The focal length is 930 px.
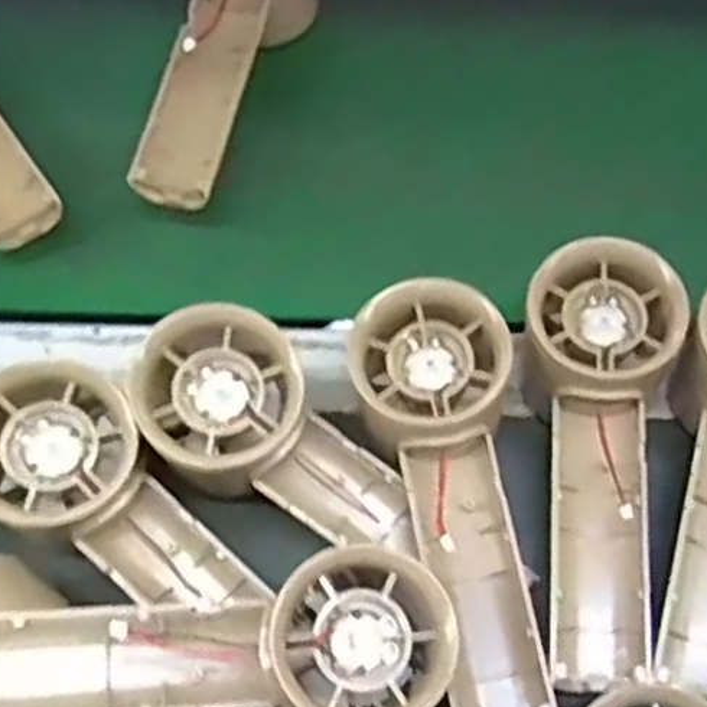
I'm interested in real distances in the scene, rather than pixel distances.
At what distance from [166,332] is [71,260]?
32.1 centimetres

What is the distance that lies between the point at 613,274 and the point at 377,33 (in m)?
0.360

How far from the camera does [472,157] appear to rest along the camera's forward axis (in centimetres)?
65.2

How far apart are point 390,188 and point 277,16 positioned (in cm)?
23.2

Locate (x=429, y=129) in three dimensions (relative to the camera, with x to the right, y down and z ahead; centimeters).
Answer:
(5.5, -14.8, 65.8)

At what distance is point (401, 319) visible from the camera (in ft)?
1.098

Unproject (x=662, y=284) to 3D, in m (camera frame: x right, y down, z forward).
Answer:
(0.114, -0.024, 0.334)

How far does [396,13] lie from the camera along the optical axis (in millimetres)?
639

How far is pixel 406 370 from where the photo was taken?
333 millimetres

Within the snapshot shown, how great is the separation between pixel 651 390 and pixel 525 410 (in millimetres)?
52

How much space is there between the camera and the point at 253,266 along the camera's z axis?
0.678m

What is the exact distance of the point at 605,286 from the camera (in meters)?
0.337

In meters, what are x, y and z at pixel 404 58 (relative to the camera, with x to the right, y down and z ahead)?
(0.038, -0.190, 0.649)

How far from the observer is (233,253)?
674 millimetres

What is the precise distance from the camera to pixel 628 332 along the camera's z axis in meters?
0.332

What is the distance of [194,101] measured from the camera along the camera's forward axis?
426mm
